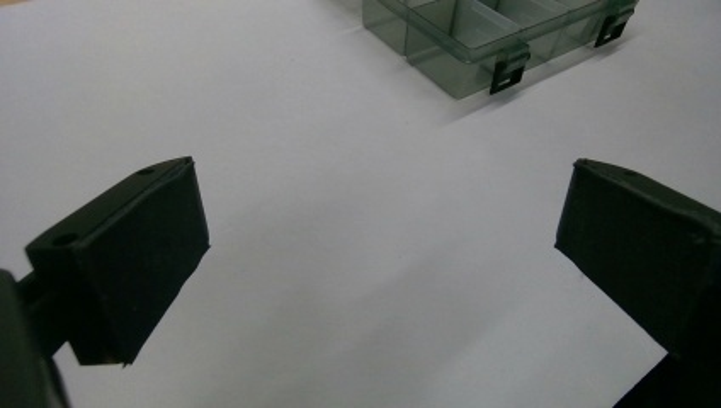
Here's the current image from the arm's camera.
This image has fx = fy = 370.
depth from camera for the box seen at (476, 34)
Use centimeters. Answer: 27.7 centimeters
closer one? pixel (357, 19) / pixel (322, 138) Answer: Pixel (322, 138)
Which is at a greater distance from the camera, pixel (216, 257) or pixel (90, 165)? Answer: Pixel (90, 165)
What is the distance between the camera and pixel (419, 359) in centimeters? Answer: 15.6 centimeters
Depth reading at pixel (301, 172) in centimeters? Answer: 21.9 centimeters
